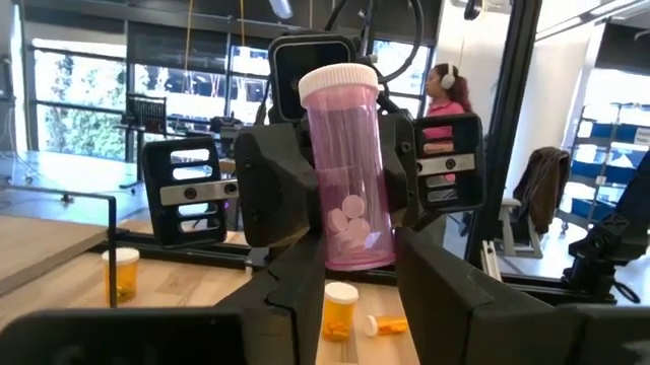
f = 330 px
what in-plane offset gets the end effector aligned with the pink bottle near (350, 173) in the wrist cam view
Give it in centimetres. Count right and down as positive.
[-0.3, -2.5]
